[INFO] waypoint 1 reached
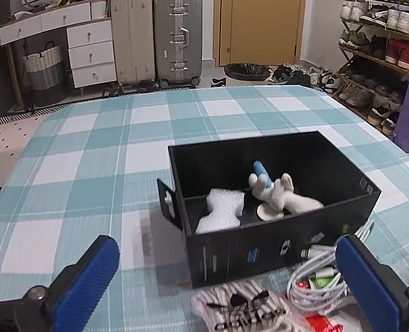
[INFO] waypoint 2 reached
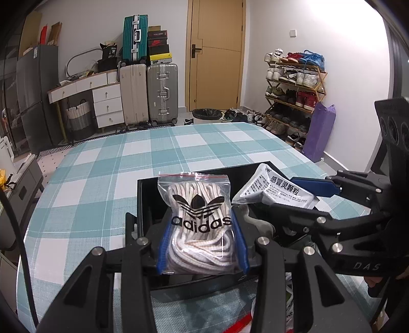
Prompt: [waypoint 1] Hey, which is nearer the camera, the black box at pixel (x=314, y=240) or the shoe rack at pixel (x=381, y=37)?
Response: the black box

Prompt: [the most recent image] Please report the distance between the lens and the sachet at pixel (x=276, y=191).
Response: 0.5 feet

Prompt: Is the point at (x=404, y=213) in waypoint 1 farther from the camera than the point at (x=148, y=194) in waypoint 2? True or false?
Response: true

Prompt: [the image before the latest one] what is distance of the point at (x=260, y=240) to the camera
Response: 0.6 feet

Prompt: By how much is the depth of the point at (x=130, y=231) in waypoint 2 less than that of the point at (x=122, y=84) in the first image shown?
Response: 5.5 feet

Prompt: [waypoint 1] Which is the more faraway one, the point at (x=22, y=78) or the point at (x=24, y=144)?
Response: the point at (x=22, y=78)

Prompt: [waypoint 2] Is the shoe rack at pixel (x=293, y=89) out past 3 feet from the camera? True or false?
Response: true

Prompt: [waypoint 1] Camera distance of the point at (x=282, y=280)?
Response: 0.7 feet

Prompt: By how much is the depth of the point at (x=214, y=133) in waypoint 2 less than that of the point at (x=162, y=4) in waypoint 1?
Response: 3.4 feet

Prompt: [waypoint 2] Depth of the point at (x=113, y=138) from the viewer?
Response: 1.4 feet

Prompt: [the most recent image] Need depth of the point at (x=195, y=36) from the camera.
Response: 5.2 feet

